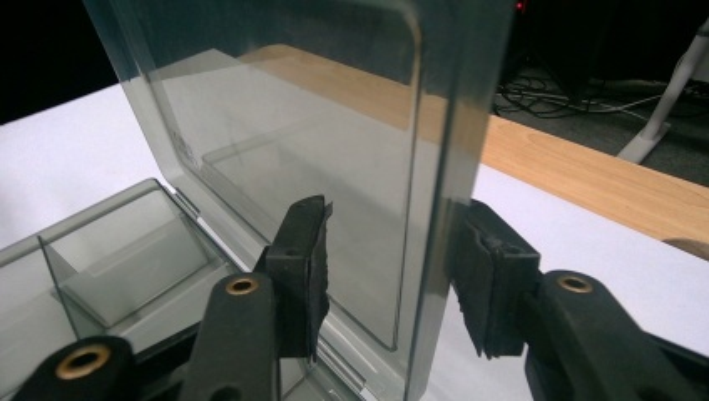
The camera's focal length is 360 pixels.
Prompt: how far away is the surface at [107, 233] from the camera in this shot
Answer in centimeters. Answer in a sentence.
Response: The camera depth at the surface at [107, 233] is 21.5 cm.

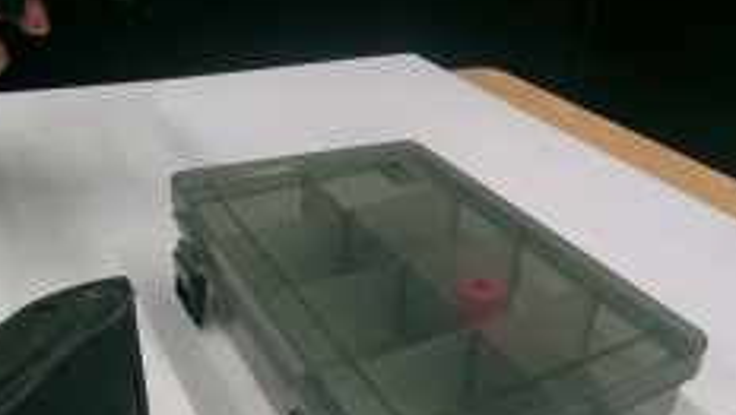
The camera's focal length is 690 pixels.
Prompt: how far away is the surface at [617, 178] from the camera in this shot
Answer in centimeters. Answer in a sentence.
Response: The camera depth at the surface at [617, 178] is 45.7 cm.

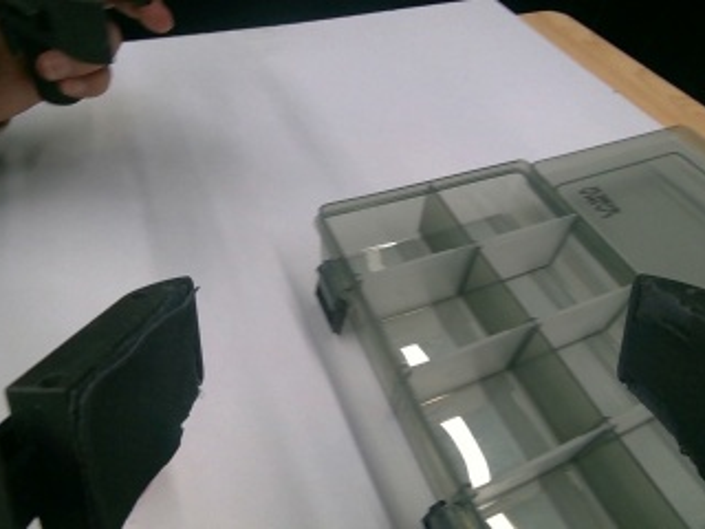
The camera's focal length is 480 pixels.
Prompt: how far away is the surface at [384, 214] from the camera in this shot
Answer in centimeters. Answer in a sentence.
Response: The camera depth at the surface at [384, 214] is 26.1 cm.

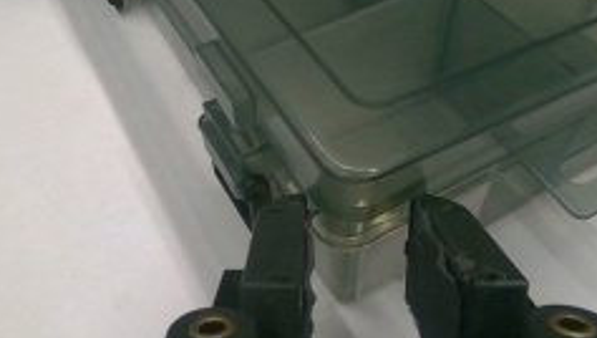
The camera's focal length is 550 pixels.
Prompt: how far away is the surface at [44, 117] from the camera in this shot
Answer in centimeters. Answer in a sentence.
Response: The camera depth at the surface at [44, 117] is 17.8 cm.

